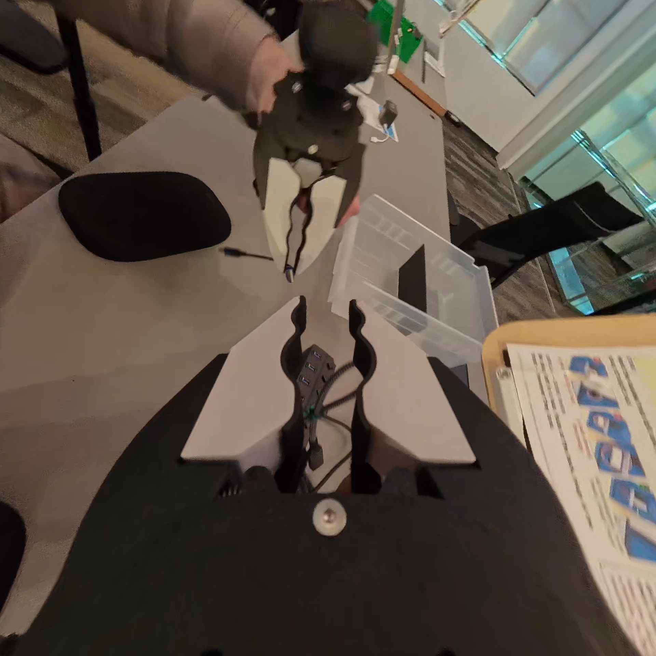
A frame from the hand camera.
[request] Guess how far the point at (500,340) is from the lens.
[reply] The point at (500,340) is at a depth of 32.7 cm.
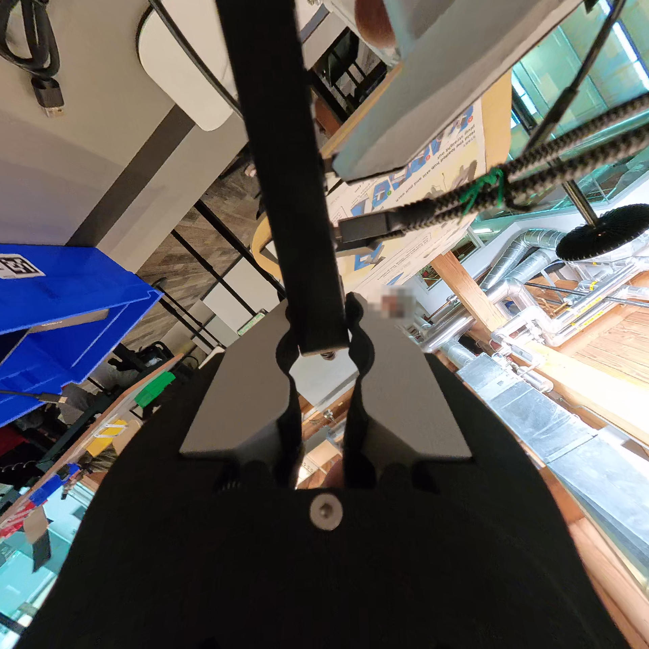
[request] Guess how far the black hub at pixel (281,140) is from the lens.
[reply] The black hub at pixel (281,140) is at a depth of 8.5 cm.
